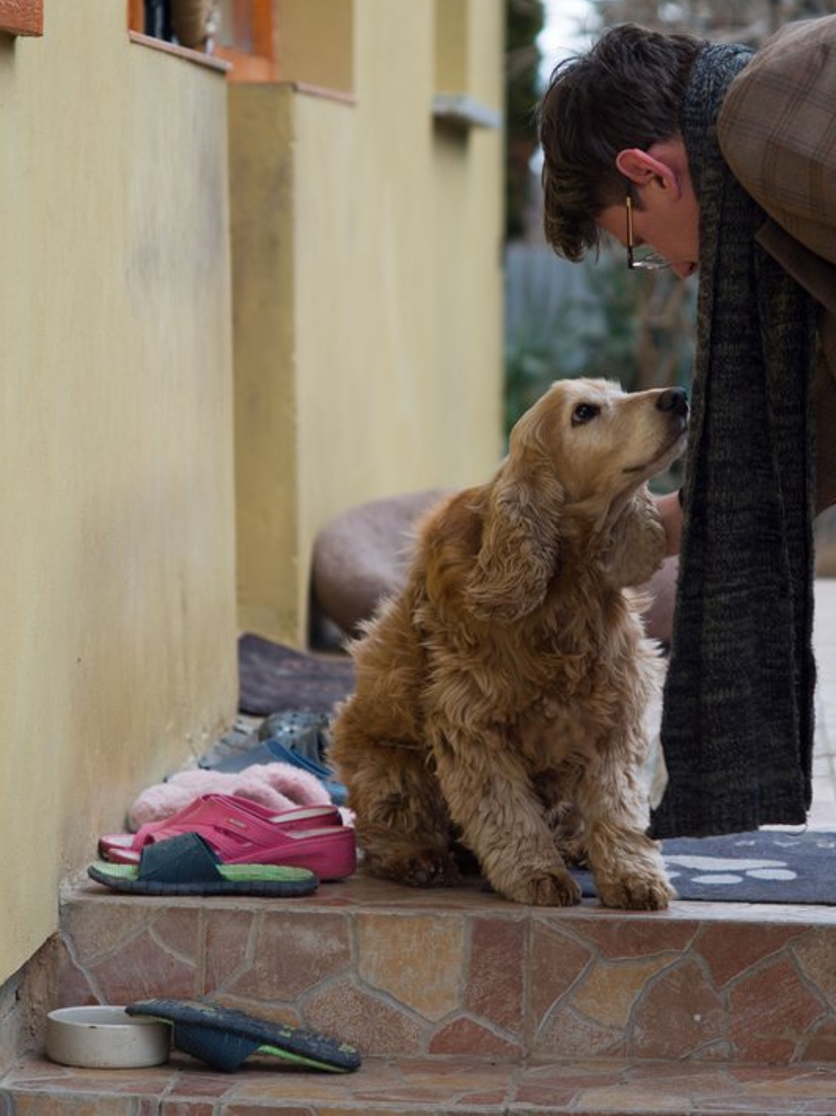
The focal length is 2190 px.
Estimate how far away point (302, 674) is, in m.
5.621
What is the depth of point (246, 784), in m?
4.230
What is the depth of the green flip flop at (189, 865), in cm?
374.2
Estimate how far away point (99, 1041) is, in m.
3.502
